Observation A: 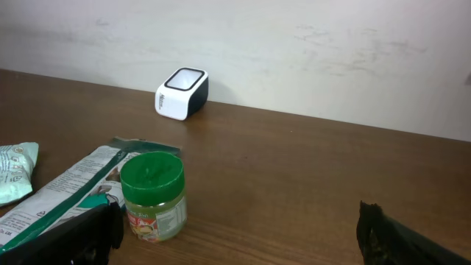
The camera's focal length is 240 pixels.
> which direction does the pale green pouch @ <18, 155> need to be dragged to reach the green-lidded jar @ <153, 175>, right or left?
right
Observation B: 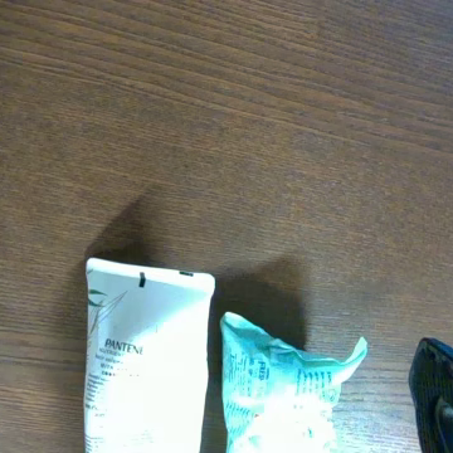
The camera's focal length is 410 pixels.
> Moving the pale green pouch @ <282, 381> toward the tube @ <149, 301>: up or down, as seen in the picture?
up
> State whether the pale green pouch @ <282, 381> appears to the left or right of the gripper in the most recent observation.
right
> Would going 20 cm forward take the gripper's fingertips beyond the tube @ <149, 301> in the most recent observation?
yes
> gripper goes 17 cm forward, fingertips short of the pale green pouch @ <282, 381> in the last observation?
no
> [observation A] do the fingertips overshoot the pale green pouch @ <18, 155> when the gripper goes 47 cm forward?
yes
